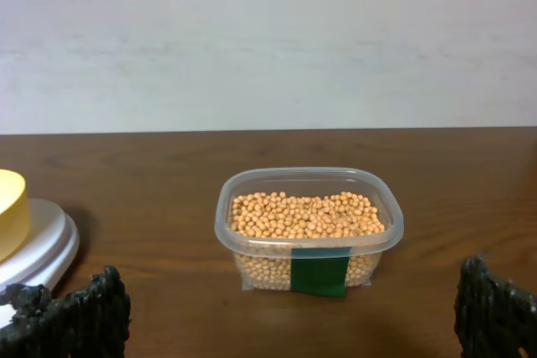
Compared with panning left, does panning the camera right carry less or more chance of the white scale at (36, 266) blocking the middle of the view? less
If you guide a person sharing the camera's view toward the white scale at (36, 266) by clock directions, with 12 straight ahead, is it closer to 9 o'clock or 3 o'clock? 9 o'clock
